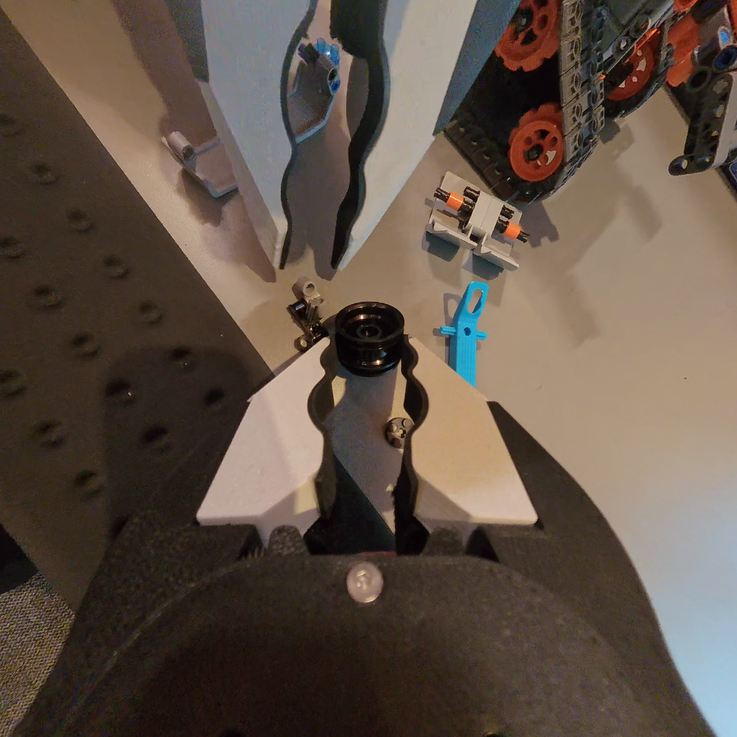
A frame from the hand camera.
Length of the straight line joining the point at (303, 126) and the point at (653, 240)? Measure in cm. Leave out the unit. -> 25.9
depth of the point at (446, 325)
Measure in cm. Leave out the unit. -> 17.6
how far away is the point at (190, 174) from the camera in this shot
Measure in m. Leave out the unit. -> 0.140
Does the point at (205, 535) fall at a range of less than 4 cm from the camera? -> No.
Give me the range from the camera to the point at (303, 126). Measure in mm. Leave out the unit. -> 168
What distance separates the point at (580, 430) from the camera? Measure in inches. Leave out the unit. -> 7.5
